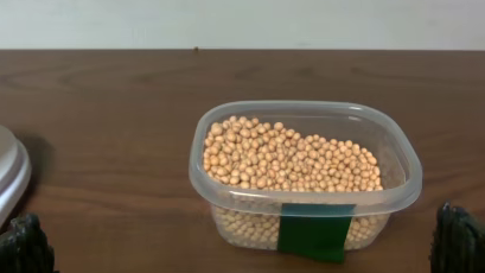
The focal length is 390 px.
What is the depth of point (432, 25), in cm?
60.0
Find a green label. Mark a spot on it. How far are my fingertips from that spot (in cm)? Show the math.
Where the fingertips would meet: pixel (230, 256), depth ≈ 9.5 cm
Green label: pixel (312, 235), depth ≈ 26.6 cm
Forward = object depth - fingertip depth = 26.6 - 9.5 = 17.1 cm
Right of the fingertips ≈ 5.7 cm
Down from the fingertips ≈ 4.8 cm
Total distance = √(forward² + right² + down²) = √(17.1² + 5.7² + 4.8²) = 18.7 cm
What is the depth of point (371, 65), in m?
0.569
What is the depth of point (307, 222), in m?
0.255
